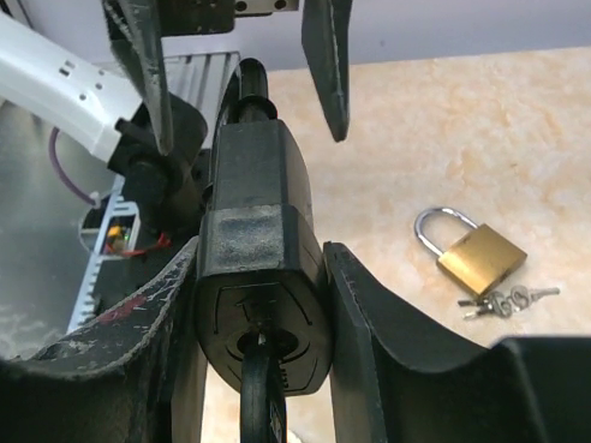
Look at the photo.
Physically, the padlock is about 10.6 cm in length.
Seen from the camera, the key at pixel <523, 295> lies at a depth of 45.9 cm.
Measured in 3D, the distance from the padlock at pixel <484, 256> to the key at pixel <523, 295> is 4.7 cm.
Relative to the camera, the padlock sits at a depth of 47.2 cm.
